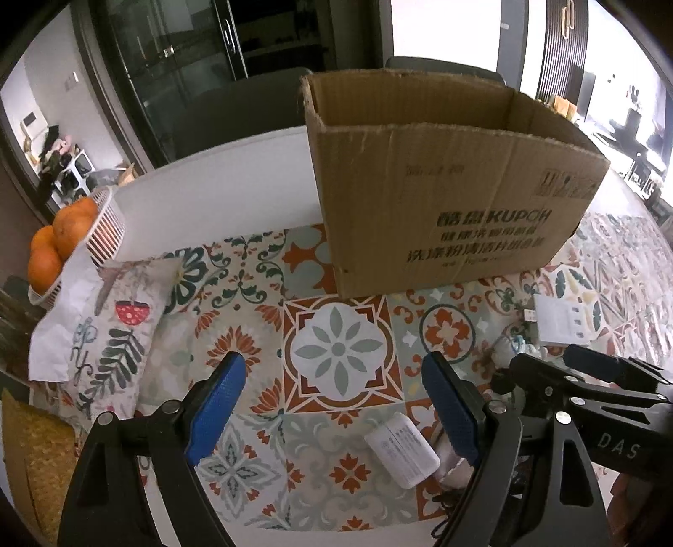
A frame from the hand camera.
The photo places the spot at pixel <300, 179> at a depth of 33.6 cm.
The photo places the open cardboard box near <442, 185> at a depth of 12.0 cm.
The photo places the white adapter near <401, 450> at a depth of 12.1 cm.
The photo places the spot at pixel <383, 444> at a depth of 12.5 cm.
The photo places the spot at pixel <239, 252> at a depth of 27.4 cm.
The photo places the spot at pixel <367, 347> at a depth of 20.3 cm.
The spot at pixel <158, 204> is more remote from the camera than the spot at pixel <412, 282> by 15.8 cm.
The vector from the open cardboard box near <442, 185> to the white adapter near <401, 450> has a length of 14.7 cm.
